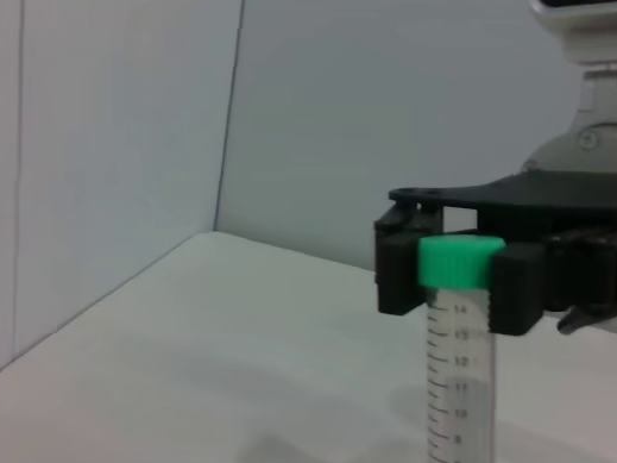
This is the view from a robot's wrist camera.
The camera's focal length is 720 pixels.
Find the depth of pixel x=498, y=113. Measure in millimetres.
Roughly 765 millimetres.
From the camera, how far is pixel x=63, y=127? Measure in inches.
Roughly 20.8 inches from the viewpoint.
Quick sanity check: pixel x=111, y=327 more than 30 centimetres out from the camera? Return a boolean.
True
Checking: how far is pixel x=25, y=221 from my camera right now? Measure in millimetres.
Maybe 509 millimetres.
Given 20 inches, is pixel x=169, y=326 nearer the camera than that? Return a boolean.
False
